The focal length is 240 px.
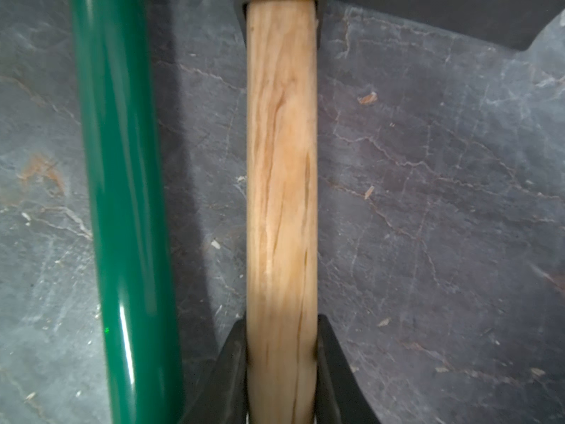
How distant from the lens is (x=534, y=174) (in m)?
0.115

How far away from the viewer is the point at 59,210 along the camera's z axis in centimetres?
9.4

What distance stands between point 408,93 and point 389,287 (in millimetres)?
83

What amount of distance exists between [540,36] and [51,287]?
0.244m

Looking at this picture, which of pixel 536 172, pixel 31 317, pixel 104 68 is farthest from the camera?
pixel 536 172

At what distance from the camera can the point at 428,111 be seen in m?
0.110

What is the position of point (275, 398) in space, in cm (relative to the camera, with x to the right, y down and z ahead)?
(-0.2, 5.6, 7.7)

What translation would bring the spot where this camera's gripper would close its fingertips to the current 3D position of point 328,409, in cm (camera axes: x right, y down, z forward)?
(1.4, 0.3, -2.8)

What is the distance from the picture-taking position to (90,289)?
3.75 inches

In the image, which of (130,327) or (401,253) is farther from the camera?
(401,253)

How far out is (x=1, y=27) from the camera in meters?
0.093

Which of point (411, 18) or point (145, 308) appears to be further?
point (411, 18)

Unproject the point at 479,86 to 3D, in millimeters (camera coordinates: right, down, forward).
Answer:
(93, -56, 113)

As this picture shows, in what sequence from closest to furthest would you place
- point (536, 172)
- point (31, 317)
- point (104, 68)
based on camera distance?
point (104, 68) < point (31, 317) < point (536, 172)

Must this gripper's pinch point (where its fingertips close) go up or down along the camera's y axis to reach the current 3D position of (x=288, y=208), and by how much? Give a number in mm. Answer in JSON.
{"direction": "up", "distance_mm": 50}

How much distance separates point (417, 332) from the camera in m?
0.109

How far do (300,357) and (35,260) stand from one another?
109 millimetres

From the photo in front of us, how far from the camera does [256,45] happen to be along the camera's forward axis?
0.077 m

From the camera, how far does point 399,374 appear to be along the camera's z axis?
10.8cm

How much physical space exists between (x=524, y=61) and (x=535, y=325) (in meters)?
0.117

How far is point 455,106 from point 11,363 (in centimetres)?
21.4

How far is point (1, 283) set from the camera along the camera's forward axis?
3.63 inches

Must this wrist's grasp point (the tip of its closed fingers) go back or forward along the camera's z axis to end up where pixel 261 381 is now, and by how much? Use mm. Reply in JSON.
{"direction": "back", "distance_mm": 18}

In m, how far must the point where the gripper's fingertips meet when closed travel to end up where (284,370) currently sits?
0.019

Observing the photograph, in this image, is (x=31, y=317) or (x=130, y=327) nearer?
(x=130, y=327)

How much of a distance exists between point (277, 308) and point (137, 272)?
4.5 centimetres

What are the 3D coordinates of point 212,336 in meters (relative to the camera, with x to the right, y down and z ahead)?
(-0.030, 0.049, 0.100)
